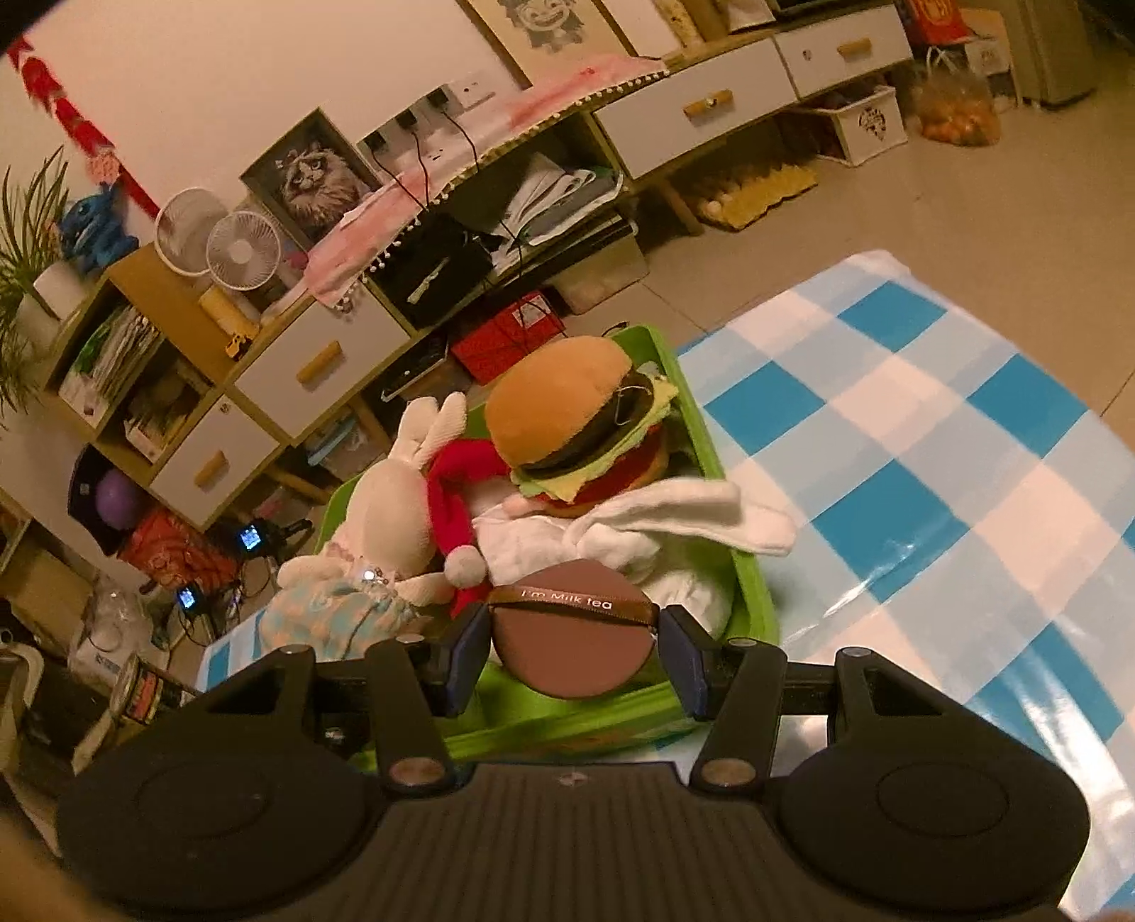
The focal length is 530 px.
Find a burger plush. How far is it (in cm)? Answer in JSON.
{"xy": [573, 418], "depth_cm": 20.4}
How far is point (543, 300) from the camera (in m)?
1.07
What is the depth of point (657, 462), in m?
0.21
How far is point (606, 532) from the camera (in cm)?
18.6
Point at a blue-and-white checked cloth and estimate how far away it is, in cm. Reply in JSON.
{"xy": [959, 501], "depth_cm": 19.1}
